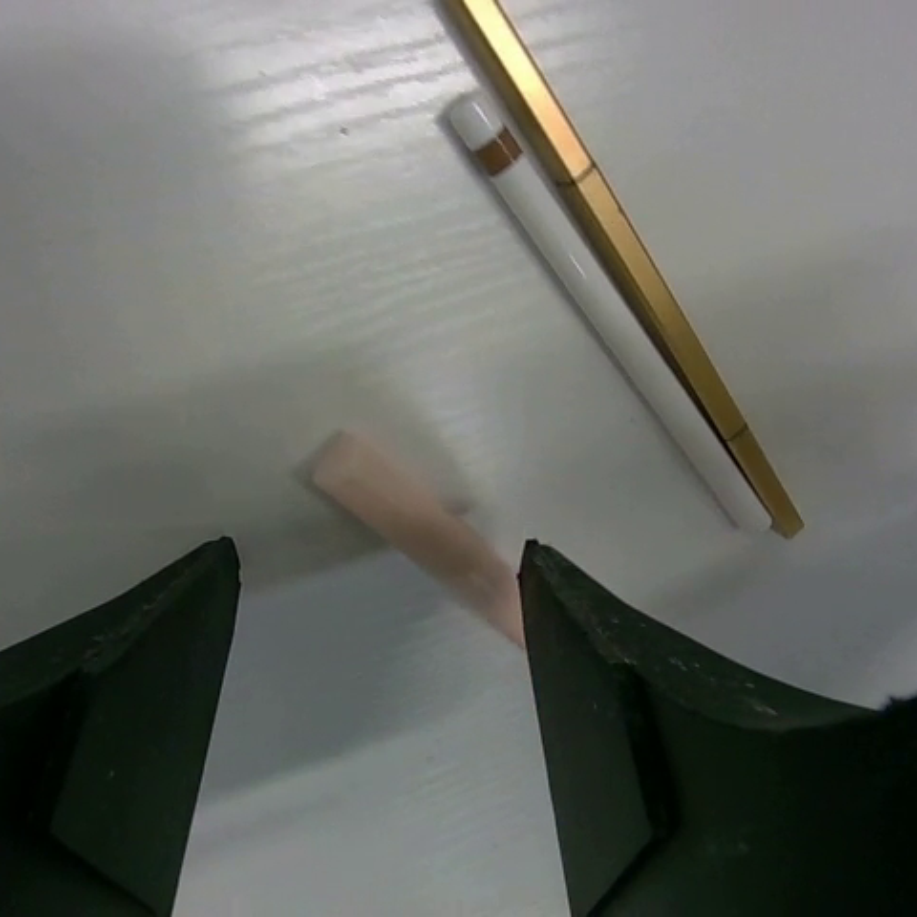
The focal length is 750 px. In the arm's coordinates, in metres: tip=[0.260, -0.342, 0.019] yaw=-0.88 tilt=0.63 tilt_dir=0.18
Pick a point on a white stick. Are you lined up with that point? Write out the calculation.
White stick: pixel (482, 128)
Where the gripper would land, going straight down: (363, 534)
Error right in the picture ≈ 0.022 m
Error up in the picture ≈ 0.077 m
Picture right, in the arm's axes = (cos(yaw), sin(yaw)) = (cos(-0.88), sin(-0.88)) = (0.637, -0.771)
Picture up, in the arm's axes = (-sin(yaw), cos(yaw)) = (0.771, 0.637)
Move = error right × picture right + error up × picture up = 0.022 × (0.637, -0.771) + 0.077 × (0.771, 0.637) = (0.073, 0.032) m
New position = tip + move = (0.260, -0.342) + (0.073, 0.032) = (0.333, -0.310) m
Length of the move = √(0.073² + 0.032²) = 0.080 m
Lined up (within 0.02 m)? 0.080 ≥ 0.02, so no
